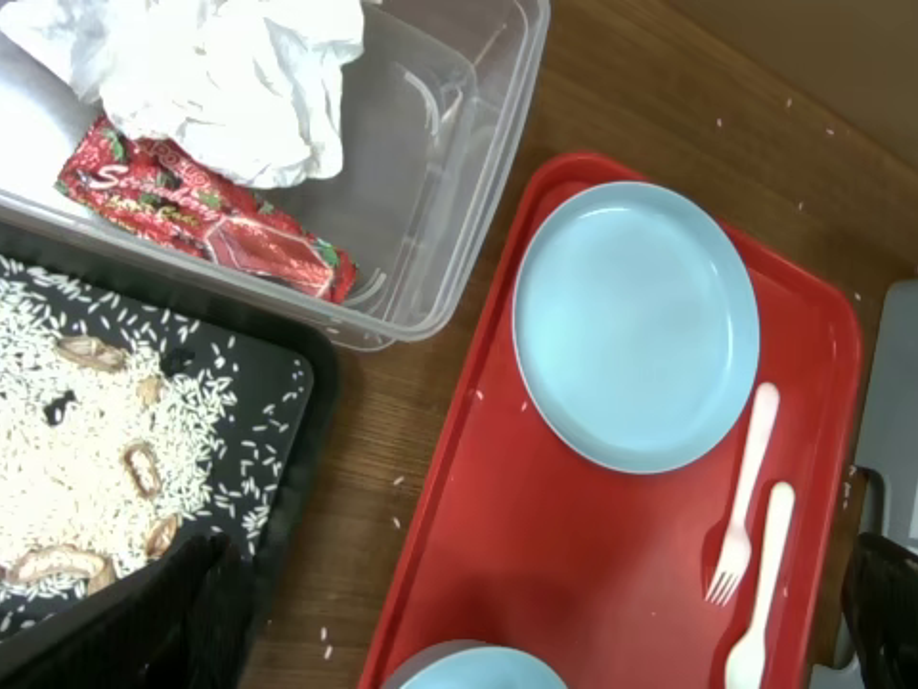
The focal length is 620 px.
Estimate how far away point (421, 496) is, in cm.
34.7
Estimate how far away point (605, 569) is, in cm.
38.8
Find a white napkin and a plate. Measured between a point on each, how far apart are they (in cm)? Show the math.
White napkin: at (213, 75), depth ≈ 28.1 cm
Plate: at (633, 295), depth ≈ 40.9 cm
Difference across the image ≈ 22.8 cm
Depth difference = 40.9 - 28.1 = 12.8 cm
Distance = √(difference across the image² + depth difference²) = √(22.8² + 12.8²) = 26.1 cm
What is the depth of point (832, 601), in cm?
46.4
